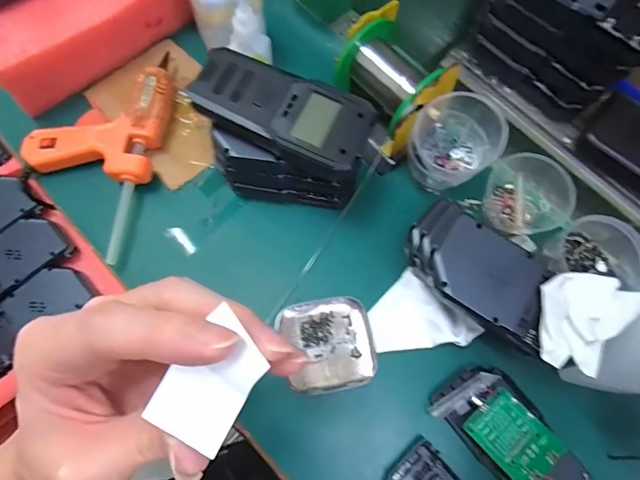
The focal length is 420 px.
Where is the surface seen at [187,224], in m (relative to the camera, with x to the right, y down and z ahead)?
(-0.115, -0.014, 0.366)

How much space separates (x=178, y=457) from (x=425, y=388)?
246 millimetres

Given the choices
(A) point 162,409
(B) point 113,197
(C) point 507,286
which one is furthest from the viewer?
(B) point 113,197

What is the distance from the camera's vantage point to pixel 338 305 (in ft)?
1.132

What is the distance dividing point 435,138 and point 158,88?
0.247 meters

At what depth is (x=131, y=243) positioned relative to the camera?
0.351 m

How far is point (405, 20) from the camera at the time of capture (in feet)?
1.814

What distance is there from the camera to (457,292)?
276 millimetres

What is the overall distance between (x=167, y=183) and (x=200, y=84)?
106 mm

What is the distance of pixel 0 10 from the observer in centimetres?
37.2

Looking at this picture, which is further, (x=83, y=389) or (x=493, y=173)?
(x=493, y=173)

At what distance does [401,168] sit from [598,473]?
0.284 metres

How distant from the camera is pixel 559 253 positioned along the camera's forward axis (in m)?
0.326

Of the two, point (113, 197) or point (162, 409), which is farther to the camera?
point (113, 197)

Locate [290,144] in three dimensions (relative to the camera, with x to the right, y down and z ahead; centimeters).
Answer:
(-2.1, -6.7, 29.6)

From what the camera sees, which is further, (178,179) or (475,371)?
(178,179)

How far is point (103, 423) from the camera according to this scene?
167 mm

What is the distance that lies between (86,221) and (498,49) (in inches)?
14.26

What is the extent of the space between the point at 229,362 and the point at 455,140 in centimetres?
29.5

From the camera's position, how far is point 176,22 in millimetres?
428

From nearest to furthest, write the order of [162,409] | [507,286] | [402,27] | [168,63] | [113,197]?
1. [162,409]
2. [507,286]
3. [113,197]
4. [168,63]
5. [402,27]

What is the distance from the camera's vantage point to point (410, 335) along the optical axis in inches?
13.20

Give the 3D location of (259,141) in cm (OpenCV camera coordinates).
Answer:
(-4.6, -7.4, 31.8)
